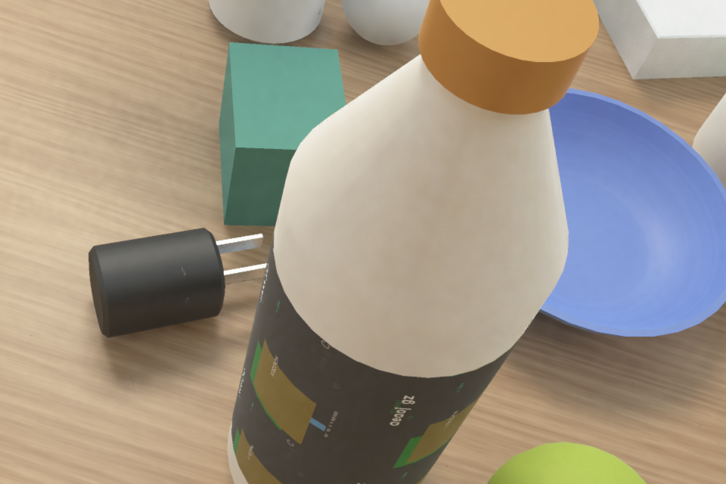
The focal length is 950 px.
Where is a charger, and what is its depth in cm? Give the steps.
Position in the image: (164, 279)
Edges: (172, 233), (186, 321)
Apparent span = sqrt((186 - 172)^2 + (321 - 233)^2) = 89 px
True span ≈ 3.1 cm
Depth = focal length * true span / apparent span = 950 * 3.1 / 89 = 33.1 cm
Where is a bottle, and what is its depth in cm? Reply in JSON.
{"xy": [411, 250], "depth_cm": 18.9}
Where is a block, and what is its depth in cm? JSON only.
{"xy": [270, 122], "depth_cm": 34.4}
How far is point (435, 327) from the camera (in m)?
0.196
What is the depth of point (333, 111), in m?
0.354
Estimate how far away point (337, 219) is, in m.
0.195
